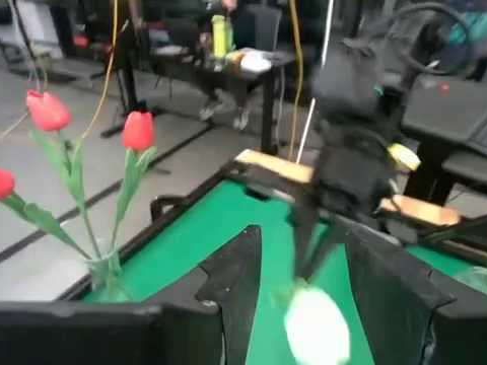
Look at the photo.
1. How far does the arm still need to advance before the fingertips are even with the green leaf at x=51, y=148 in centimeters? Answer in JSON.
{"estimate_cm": 30.8}
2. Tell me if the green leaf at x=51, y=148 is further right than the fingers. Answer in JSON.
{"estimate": false}
